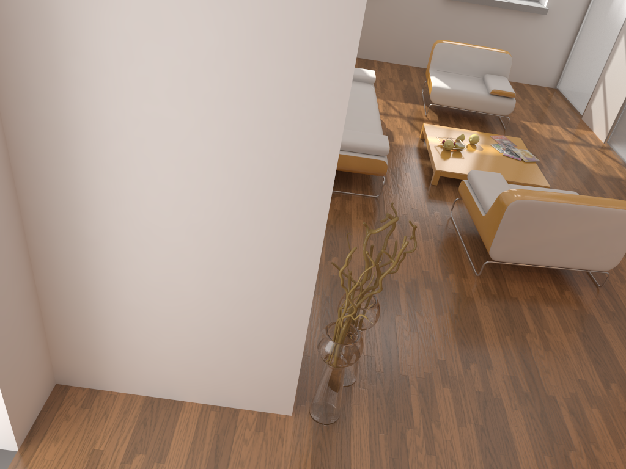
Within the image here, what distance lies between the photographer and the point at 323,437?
2.51 metres

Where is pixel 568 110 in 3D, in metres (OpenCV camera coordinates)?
(3.22, -1.56, 6.84)

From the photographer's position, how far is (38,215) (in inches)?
78.9

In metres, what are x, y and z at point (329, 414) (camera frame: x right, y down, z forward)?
(0.08, 0.84, 2.53)

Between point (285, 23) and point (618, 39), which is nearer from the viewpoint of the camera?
point (285, 23)

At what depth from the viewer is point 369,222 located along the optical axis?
13.4 ft

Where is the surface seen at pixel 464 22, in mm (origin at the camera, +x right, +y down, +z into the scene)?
(1995, -2793, 7149)

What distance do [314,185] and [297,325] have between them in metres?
0.67

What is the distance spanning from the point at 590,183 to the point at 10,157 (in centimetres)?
495

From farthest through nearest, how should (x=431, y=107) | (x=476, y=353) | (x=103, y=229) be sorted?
(x=431, y=107) > (x=476, y=353) > (x=103, y=229)

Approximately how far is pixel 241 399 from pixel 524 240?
6.80 feet

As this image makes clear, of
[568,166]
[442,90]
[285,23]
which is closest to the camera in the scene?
[285,23]

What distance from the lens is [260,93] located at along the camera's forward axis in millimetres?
1690

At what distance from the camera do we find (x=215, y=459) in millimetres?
2347

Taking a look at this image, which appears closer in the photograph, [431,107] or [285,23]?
[285,23]

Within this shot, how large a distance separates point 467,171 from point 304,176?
3142 mm

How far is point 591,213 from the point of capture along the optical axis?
337 centimetres

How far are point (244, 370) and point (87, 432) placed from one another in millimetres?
728

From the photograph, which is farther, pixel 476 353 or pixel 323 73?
pixel 476 353

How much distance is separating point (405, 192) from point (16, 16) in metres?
3.38

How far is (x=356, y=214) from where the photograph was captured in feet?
13.6

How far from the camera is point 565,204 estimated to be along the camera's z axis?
3.33 metres

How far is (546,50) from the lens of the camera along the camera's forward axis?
23.9ft
